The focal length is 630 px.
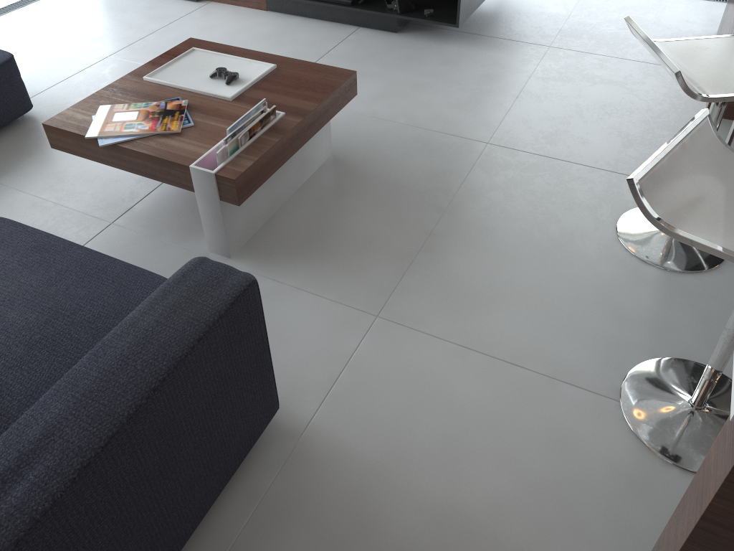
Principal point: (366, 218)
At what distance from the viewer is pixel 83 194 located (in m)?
2.41

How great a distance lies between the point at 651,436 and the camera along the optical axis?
5.12 ft

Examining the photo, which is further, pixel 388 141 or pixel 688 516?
pixel 388 141

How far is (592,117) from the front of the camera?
281cm

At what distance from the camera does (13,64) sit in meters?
2.73

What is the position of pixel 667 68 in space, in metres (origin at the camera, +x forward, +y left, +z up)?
(1.63, -0.77, 0.39)

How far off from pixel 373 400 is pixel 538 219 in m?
0.95

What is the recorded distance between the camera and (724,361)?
1465 mm

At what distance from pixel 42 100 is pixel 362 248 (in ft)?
6.17

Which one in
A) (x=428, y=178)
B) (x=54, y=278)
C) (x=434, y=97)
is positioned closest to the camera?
(x=54, y=278)

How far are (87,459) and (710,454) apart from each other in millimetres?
977

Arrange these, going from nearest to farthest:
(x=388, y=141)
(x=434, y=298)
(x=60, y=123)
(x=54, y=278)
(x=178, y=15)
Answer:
(x=54, y=278) → (x=434, y=298) → (x=60, y=123) → (x=388, y=141) → (x=178, y=15)

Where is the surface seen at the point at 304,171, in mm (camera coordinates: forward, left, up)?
(2420, 240, 183)

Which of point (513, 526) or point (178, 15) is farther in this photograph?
point (178, 15)

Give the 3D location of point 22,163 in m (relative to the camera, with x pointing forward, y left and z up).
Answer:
(2.59, 1.41, 0.23)

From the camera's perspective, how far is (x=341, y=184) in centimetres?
244

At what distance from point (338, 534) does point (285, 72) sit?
165 cm

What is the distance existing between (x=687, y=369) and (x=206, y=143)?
5.13 ft

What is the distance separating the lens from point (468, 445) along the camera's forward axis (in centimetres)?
156

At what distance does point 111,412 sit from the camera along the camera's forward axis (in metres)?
1.06

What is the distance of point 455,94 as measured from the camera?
2.99 meters

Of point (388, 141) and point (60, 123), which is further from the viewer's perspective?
point (388, 141)

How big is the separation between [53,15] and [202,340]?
3.46 metres
